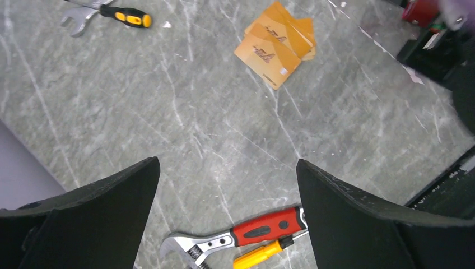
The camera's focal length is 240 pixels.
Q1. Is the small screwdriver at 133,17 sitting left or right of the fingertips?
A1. left

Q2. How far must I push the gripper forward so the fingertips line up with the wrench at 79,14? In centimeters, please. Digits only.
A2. 31.6

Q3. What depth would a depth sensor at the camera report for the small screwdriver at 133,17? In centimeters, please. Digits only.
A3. 35.8

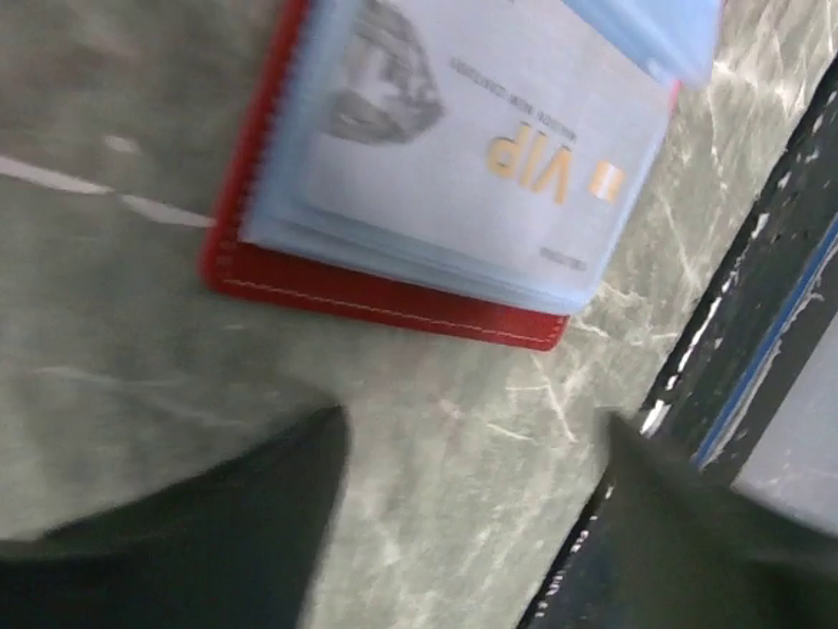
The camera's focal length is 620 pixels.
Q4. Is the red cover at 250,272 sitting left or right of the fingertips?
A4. left

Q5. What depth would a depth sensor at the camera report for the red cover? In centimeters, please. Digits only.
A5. 11.5

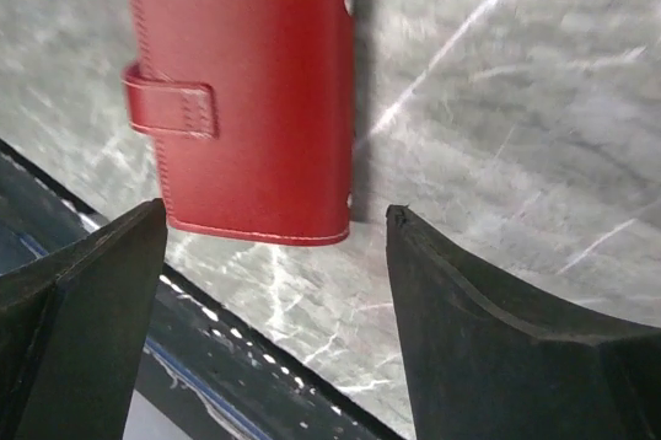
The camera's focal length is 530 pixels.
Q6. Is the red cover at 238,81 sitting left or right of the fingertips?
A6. left

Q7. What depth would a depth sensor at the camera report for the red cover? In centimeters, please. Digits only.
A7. 18.4

